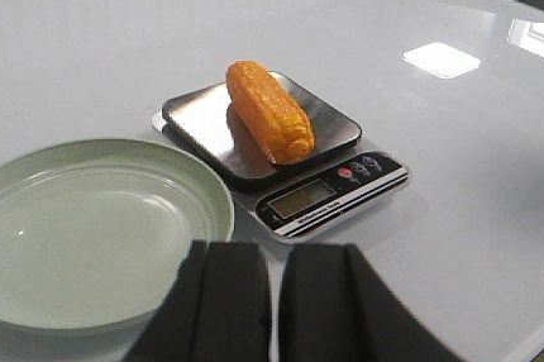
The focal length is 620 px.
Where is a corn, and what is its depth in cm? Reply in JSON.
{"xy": [277, 122], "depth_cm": 47.5}
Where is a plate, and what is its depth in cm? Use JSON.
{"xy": [71, 238], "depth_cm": 45.6}
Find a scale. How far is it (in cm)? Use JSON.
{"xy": [296, 200], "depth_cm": 48.1}
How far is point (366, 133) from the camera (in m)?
0.614
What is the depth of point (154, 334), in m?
0.083
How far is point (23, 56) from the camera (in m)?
0.707
